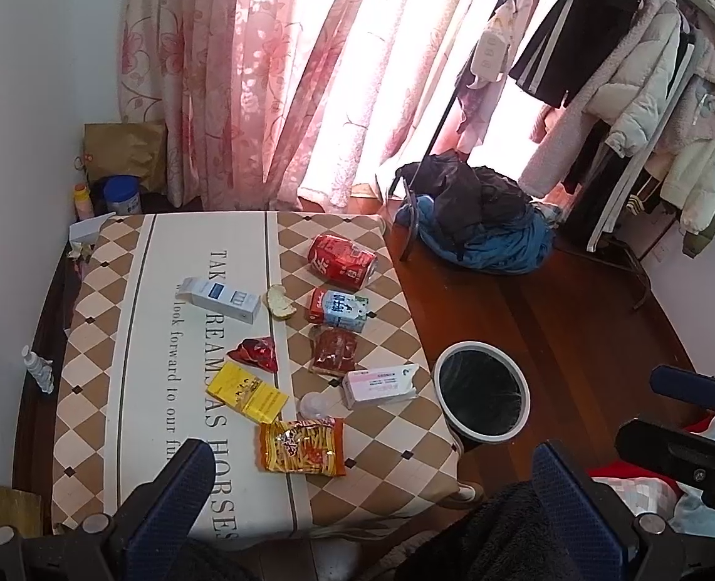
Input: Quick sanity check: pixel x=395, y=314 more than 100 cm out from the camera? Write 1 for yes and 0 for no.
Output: 0
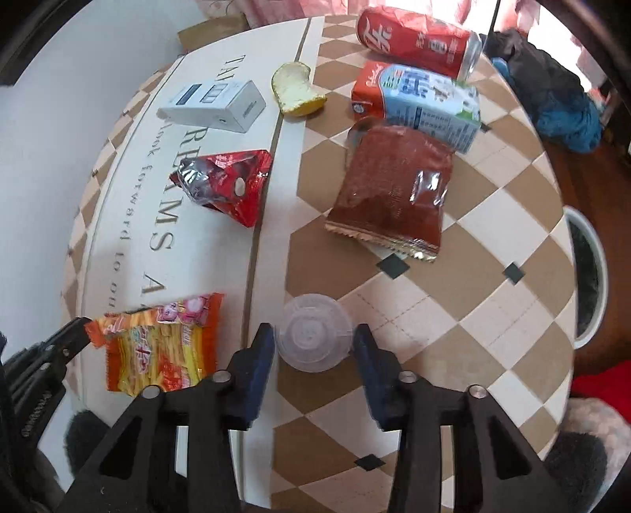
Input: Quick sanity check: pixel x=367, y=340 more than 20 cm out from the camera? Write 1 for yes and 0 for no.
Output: 0
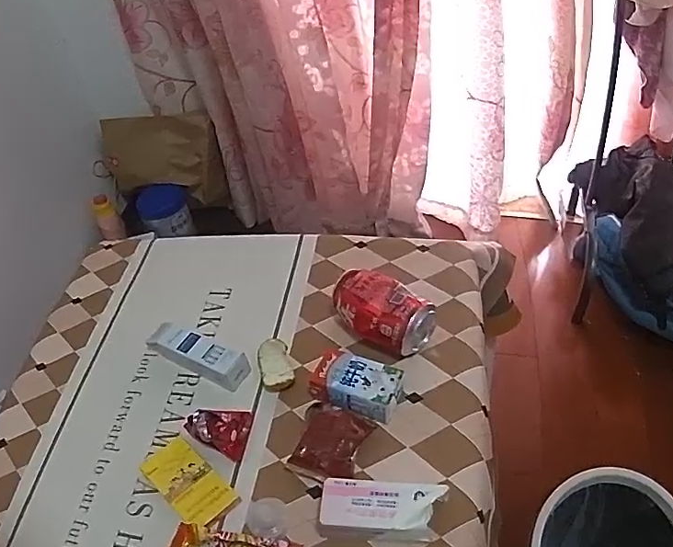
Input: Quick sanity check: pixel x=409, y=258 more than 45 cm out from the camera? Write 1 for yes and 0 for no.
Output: 1
